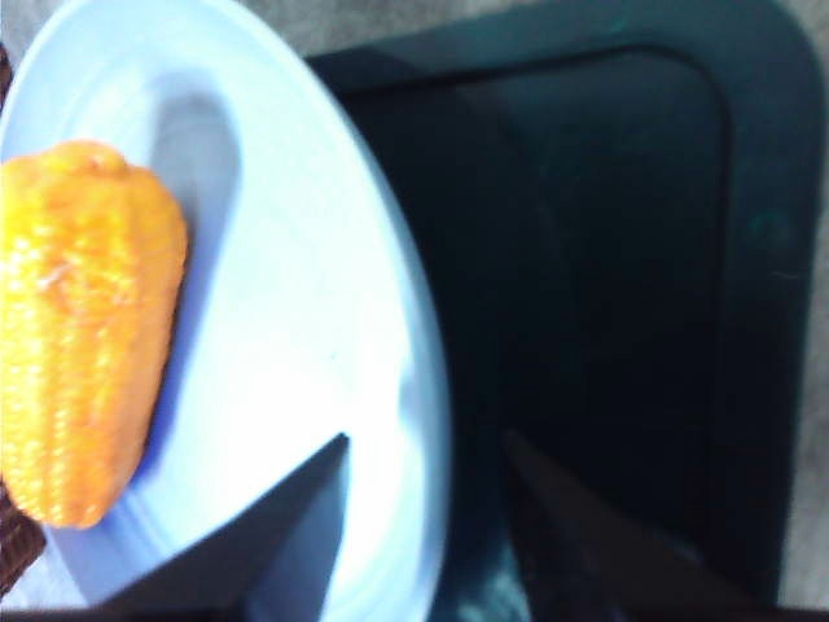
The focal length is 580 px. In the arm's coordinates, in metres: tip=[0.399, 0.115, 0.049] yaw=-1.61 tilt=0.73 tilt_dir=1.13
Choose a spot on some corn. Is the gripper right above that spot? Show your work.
Corn: pixel (93, 233)
Spot straight below the gripper: (457, 437)
Gap right in the image ≈ -0.070 m
Gap up in the image ≈ 0.043 m
Image right, in the arm's axes = (cos(yaw), sin(yaw)) = (cos(-1.61), sin(-1.61)) = (-0.039, -0.999)
Image up, in the arm's axes = (-sin(yaw), cos(yaw)) = (0.999, -0.039)
Move = gap right × image right + gap up × image up = -0.070 × (-0.039, -0.999) + 0.043 × (0.999, -0.039) = (0.046, 0.068) m
New position = tip + move = (0.399, 0.115) + (0.046, 0.068) = (0.445, 0.183) m
Distance to move = √(0.046² + 0.068²) = 0.082 m
Lined up (within 0.02 m)? 0.082 ≥ 0.02, so no
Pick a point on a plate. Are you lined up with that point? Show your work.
Plate: pixel (306, 342)
Spot straight below the gripper: (457, 437)
Gap right in the image ≈ -0.041 m
Gap up in the image ≈ 0.017 m
Image right, in the arm's axes = (cos(yaw), sin(yaw)) = (cos(-1.61), sin(-1.61)) = (-0.039, -0.999)
Image up, in the arm's axes = (-sin(yaw), cos(yaw)) = (0.999, -0.039)
Move = gap right × image right + gap up × image up = -0.041 × (-0.039, -0.999) + 0.017 × (0.999, -0.039) = (0.019, 0.040) m
New position = tip + move = (0.399, 0.115) + (0.019, 0.040) = (0.418, 0.155) m
Distance to move = √(0.019² + 0.040²) = 0.044 m
Lined up (within 0.02 m)? 0.044 ≥ 0.02, so no
